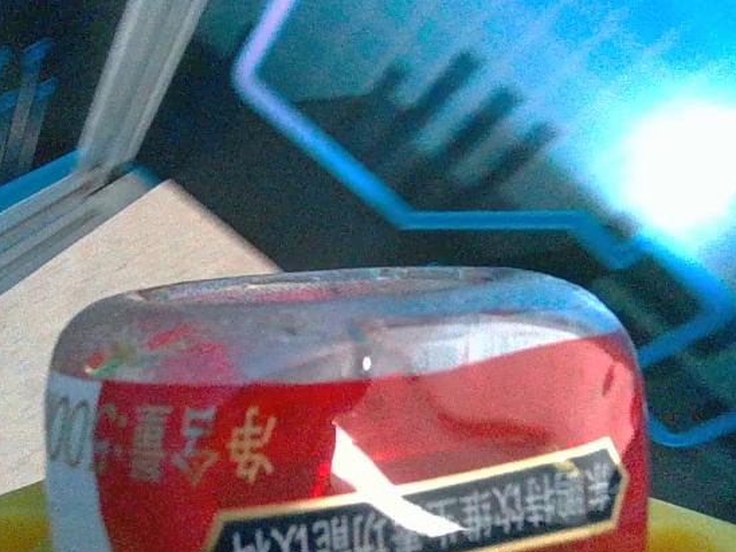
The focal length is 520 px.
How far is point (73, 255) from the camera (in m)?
0.44
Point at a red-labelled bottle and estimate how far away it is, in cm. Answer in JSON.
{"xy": [344, 449], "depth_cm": 5.2}
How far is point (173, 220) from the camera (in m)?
0.54
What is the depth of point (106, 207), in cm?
51.2
